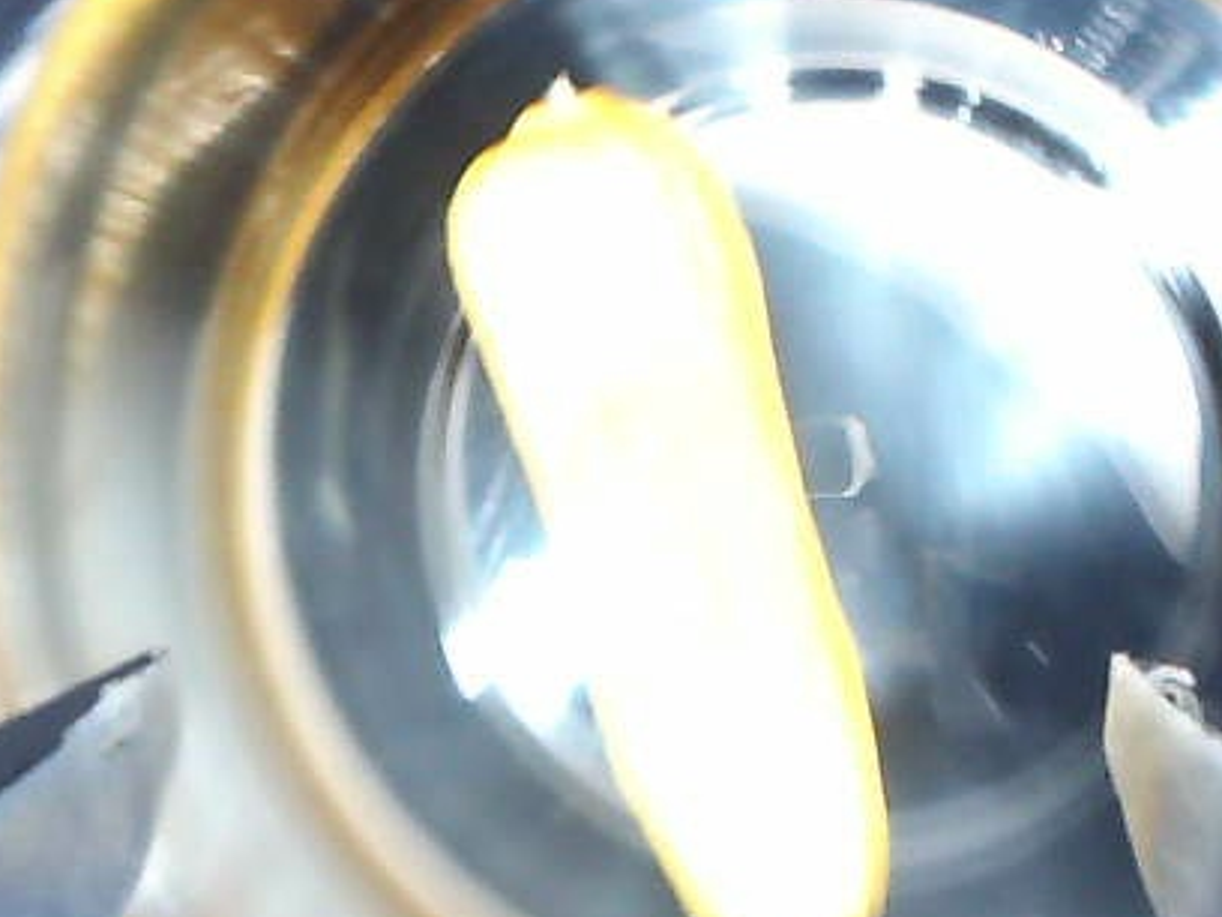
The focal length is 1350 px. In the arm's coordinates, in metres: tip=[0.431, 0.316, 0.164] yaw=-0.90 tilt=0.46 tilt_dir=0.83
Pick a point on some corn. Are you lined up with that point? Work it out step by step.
Corn: pixel (666, 651)
Going straight down, the gripper lands at: (709, 688)
Error right in the image ≈ -0.005 m
Error up in the image ≈ 0.004 m
Image right, in the arm's axes = (cos(yaw), sin(yaw)) = (cos(-0.90), sin(-0.90)) = (0.622, -0.783)
Image up, in the arm's axes = (-sin(yaw), cos(yaw)) = (0.783, 0.622)
Move = error right · image right + error up · image up = -0.005 · (0.622, -0.783) + 0.004 · (0.783, 0.622) = (0.000, 0.006) m
Goal = tip + move = (0.431, 0.316) + (0.000, 0.006) = (0.431, 0.322) m
Distance to move = √(0.000² + 0.006²) = 0.006 m
Lined up (within 0.02 m)? 0.006 < 0.02, so yes
